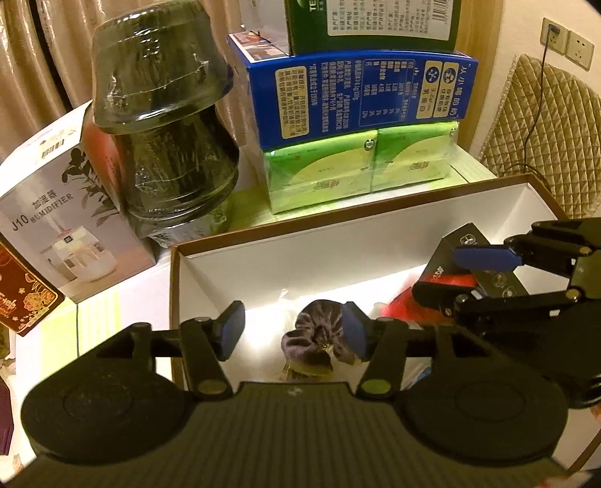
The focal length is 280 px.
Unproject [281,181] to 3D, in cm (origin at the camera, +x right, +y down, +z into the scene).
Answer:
(-1.5, -6.2, 29.8)

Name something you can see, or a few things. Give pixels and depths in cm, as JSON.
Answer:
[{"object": "blue milk carton", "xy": [357, 98], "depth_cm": 24.9}, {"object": "white humidifier carton", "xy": [73, 236], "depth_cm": 21.5}, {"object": "dark purple velvet scrunchie", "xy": [316, 338], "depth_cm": 19.0}]

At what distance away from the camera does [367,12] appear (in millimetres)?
183

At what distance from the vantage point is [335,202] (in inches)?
13.58

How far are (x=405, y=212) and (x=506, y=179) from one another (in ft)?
0.386

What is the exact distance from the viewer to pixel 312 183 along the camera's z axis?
1.018ft

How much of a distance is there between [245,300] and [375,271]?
126 millimetres

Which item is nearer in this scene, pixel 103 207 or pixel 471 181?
pixel 103 207

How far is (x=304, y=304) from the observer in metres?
0.266

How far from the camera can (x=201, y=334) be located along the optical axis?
0.283 feet

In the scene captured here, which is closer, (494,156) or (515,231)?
(515,231)

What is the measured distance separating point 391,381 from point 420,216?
17.5 centimetres

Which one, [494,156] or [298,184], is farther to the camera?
[494,156]

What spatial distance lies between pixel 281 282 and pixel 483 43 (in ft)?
2.720

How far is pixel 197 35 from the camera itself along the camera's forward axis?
0.156 metres

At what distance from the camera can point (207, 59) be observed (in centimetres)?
16.7

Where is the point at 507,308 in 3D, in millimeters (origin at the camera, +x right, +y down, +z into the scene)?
(96, 31, 97)

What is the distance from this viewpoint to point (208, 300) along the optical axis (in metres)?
0.224
